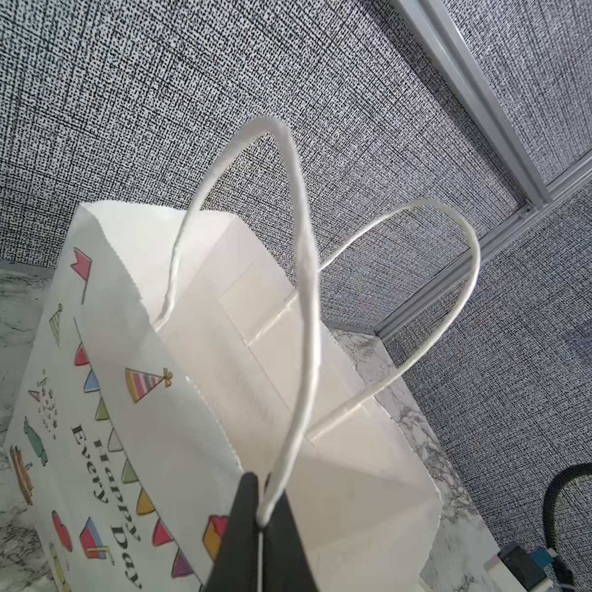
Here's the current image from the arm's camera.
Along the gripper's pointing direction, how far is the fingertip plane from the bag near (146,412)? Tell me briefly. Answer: Roughly 0.043 m ahead of the tips.
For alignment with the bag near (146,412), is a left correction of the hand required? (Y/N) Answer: Y.
